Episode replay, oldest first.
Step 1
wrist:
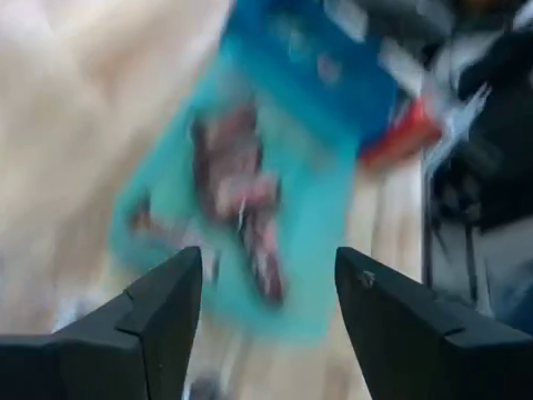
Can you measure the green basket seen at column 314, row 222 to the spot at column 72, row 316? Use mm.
approx. 269 millimeters

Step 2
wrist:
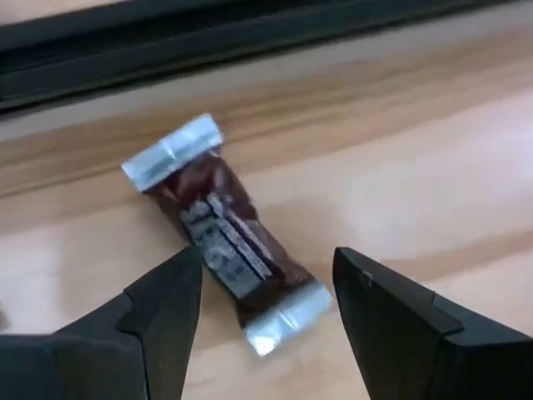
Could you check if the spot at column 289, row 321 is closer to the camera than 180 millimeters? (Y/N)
Y

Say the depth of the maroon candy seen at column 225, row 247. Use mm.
approx. 112 millimeters

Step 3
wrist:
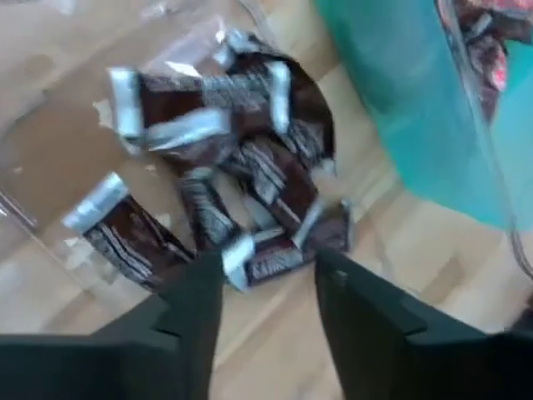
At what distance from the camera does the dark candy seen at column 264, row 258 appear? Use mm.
approx. 191 millimeters

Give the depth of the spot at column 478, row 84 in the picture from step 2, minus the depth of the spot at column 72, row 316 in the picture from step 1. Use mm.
-103 millimeters

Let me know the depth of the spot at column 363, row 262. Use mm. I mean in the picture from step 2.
approx. 94 millimeters

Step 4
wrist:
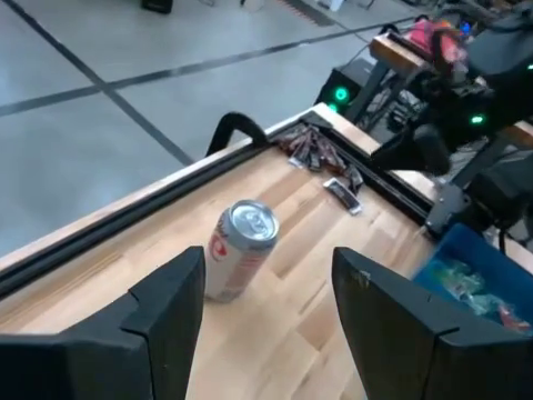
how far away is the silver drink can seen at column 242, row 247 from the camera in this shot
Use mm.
approx. 358 millimeters

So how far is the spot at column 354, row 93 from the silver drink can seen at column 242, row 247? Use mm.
approx. 1977 millimeters

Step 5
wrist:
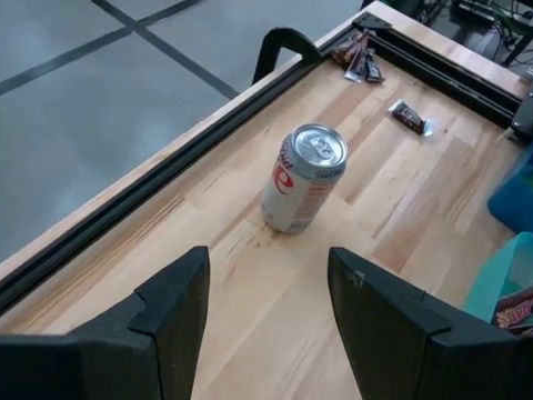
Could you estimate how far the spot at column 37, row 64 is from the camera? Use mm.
approx. 1657 millimeters

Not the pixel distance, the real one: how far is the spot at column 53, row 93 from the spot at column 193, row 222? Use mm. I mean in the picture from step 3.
approx. 79 millimeters

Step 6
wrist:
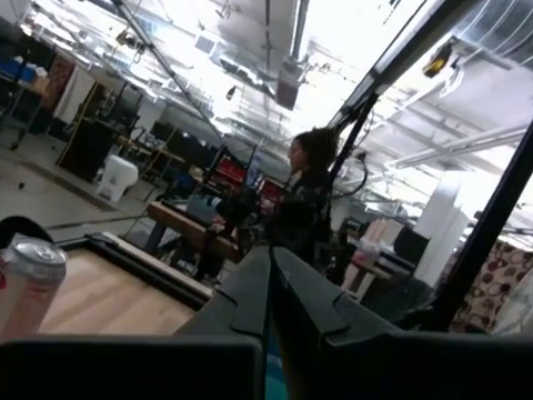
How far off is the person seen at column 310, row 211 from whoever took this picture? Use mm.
approx. 642 millimeters

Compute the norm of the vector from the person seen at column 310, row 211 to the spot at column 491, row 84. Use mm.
approx. 3658 millimeters

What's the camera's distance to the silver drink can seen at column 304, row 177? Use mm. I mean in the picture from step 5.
approx. 337 millimeters

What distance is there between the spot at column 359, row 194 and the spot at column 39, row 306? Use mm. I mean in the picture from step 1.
approx. 402 millimeters

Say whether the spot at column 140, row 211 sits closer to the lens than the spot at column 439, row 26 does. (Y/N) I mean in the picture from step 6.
N

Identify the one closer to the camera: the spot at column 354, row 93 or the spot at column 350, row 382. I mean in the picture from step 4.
the spot at column 350, row 382

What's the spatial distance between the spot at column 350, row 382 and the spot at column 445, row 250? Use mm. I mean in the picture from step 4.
approx. 331 millimeters

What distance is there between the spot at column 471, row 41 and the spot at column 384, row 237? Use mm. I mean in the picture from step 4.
approx. 347 millimeters

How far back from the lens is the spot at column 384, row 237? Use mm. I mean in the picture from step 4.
approx. 643 millimeters

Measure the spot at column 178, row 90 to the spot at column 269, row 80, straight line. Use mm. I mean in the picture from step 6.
approx. 1384 millimeters

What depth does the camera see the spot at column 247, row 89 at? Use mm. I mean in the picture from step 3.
approx. 159 millimeters

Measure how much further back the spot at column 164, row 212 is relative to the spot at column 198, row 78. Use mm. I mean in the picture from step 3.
approx. 24 millimeters

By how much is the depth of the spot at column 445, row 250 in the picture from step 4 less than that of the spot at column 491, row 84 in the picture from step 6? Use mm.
2848 millimeters

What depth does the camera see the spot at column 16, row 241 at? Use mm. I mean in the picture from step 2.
approx. 113 millimeters

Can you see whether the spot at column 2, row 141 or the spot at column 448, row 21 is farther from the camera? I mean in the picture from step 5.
the spot at column 448, row 21

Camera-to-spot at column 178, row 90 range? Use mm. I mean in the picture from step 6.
approx. 5431 millimeters

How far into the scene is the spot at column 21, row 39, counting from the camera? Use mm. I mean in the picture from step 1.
approx. 313 millimeters

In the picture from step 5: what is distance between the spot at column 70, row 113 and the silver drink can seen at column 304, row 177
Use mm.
approx. 1547 millimeters

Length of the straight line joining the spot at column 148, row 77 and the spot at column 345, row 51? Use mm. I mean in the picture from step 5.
approx. 1411 millimeters

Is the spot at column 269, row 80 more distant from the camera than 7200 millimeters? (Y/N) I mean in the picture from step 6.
N

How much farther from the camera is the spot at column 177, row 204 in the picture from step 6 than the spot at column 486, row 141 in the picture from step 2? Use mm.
1943 millimeters

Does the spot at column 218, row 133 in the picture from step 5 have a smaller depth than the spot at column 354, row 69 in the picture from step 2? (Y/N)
N

